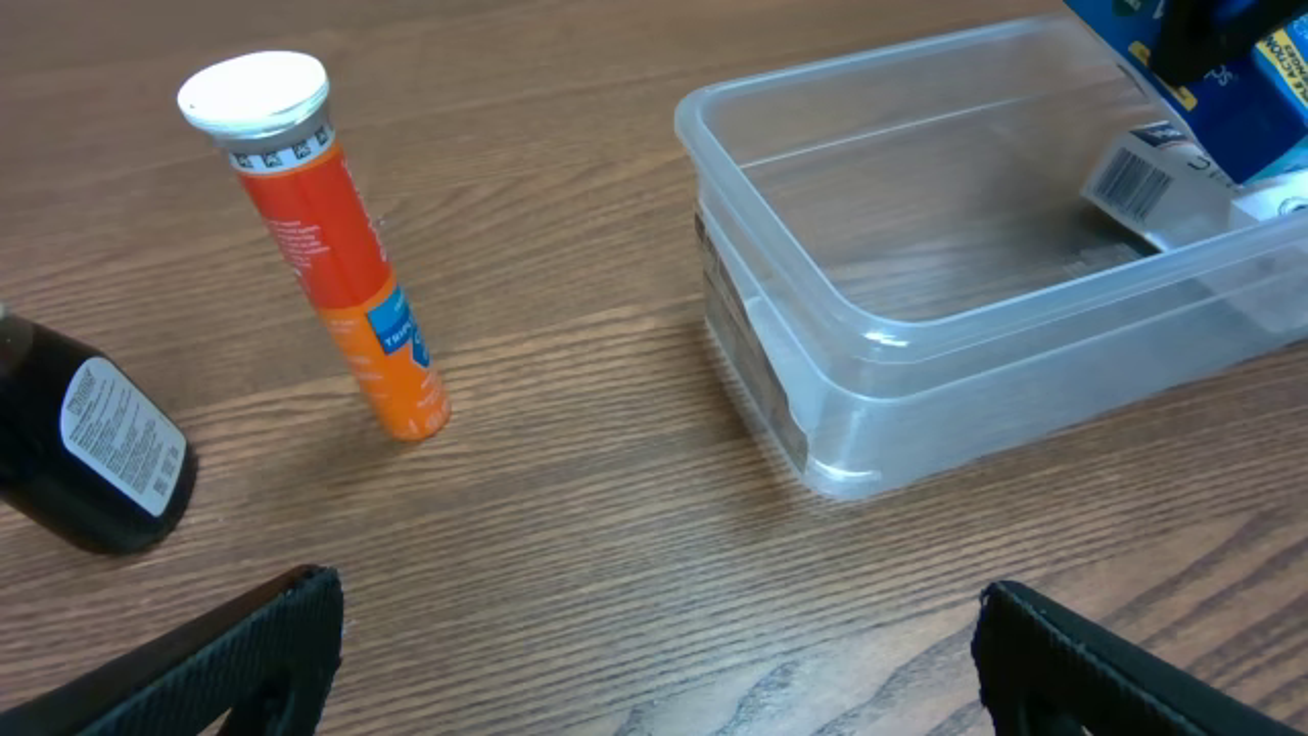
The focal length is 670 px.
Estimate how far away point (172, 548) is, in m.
0.232
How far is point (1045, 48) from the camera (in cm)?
27.2
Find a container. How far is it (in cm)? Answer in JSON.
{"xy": [924, 197], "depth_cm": 35.2}
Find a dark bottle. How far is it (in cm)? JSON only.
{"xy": [97, 458], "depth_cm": 20.3}
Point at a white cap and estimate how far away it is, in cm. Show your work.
Location: (256, 93)
Opposite edges: (184, 116), (325, 75)
Span in pixels = sqrt((325 - 184)^2 + (116 - 75)^2) = 147 px
Real span ≈ 3.3 cm
Depth = focal length * real span / span in pixels = 670 * 3.3 / 147 = 15.0 cm
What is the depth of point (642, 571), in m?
0.224
